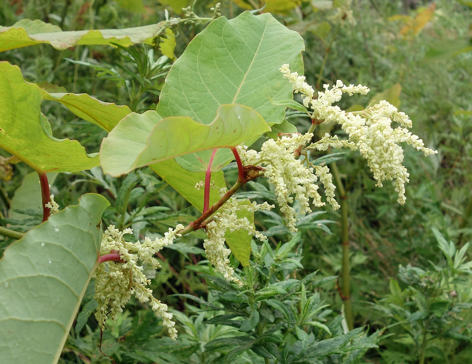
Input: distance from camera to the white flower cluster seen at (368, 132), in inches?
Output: It's roughly 12.0 inches from the lens.
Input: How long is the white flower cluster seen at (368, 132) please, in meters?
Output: About 0.082 meters.
